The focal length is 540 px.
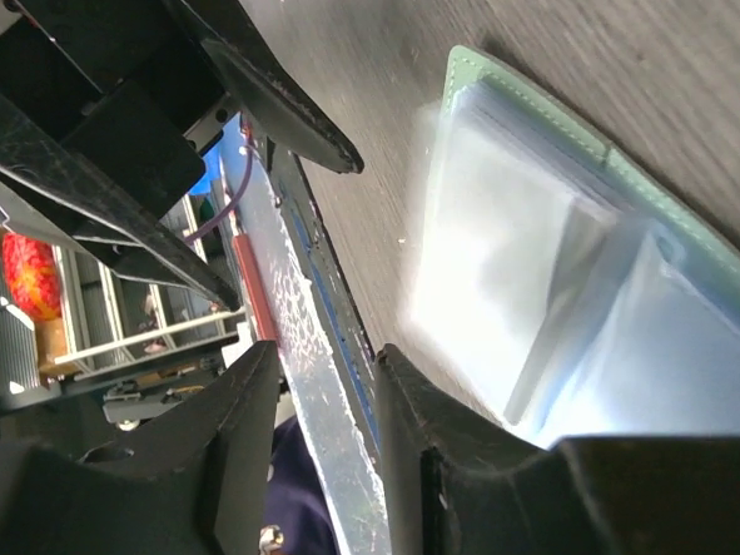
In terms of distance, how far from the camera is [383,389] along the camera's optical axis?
116mm

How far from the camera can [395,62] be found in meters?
0.208

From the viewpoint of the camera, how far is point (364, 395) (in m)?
0.406

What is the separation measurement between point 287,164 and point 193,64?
233 millimetres

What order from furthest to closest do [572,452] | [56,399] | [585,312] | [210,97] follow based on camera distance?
[56,399], [210,97], [585,312], [572,452]

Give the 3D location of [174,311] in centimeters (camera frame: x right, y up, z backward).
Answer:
(-151.7, -26.2, -410.5)

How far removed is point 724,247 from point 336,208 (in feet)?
0.854

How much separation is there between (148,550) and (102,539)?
1.1 cm

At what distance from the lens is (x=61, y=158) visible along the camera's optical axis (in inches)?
6.47

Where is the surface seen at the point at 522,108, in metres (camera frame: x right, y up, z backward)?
(0.037, 0.041, -0.134)

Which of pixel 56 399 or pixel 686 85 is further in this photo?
pixel 56 399

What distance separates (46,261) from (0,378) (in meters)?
0.917

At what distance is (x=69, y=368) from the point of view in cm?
382.0

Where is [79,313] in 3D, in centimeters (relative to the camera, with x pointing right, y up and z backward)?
(-221.0, -27.6, -396.2)

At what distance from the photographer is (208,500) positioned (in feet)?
0.206

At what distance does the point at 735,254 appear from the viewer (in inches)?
3.79

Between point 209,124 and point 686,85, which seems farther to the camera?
point 209,124

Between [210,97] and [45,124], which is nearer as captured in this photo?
[45,124]

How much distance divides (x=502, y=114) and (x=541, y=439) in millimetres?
92

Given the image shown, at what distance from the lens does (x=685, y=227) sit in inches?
4.06

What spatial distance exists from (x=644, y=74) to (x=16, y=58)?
196mm

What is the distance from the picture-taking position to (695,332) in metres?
0.100

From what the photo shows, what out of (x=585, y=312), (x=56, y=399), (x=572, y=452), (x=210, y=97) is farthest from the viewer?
(x=56, y=399)
